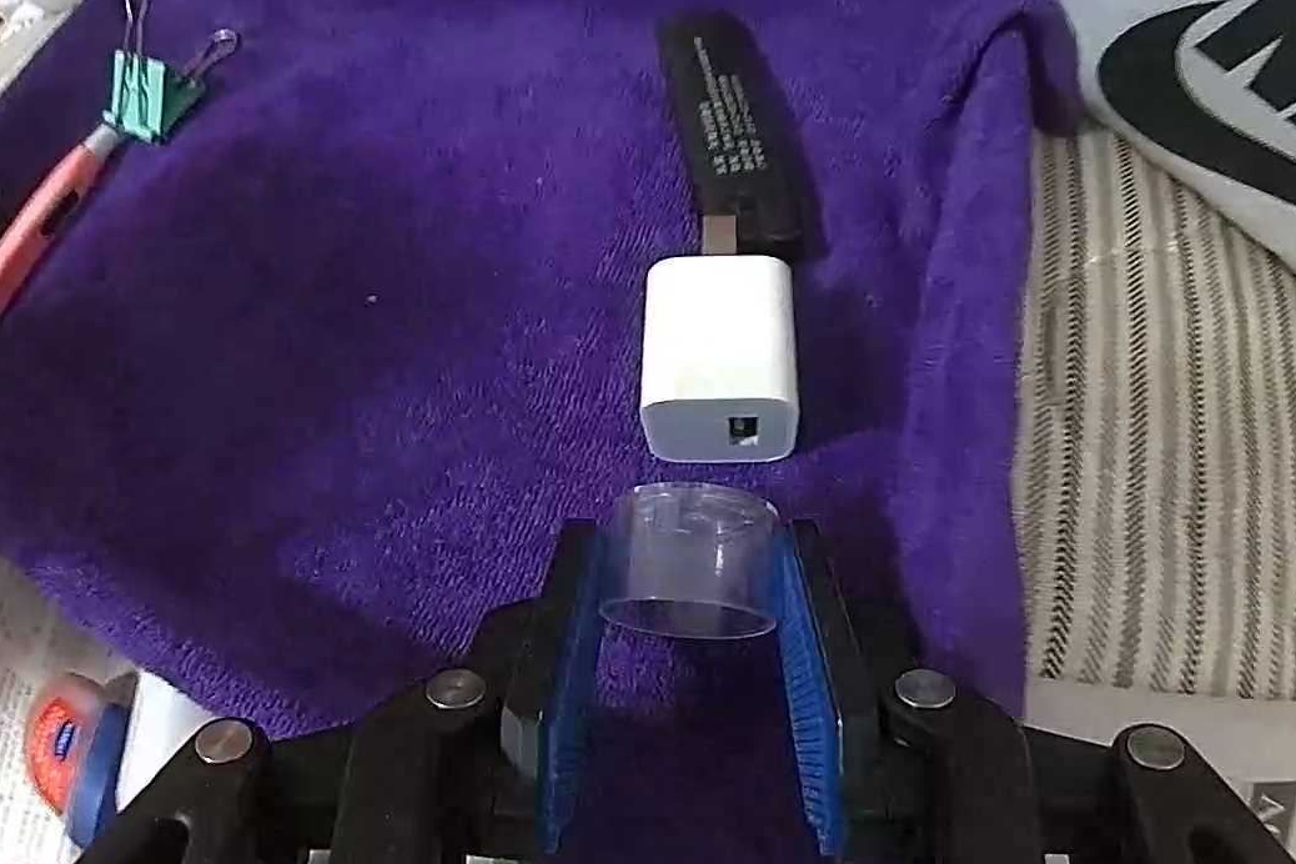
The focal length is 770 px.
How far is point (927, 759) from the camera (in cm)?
6.8
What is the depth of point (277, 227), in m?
0.179
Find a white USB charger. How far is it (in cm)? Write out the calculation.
Position in the image: (721, 357)
Endpoints: (719, 255), (719, 465)
Span in the image = 465 − 255 = 210 px
Physical span ≈ 3.7 cm
Depth = focal length × physical span / span in the image = 770 × 3.7 / 210 = 13.6 cm
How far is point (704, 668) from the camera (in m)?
0.124
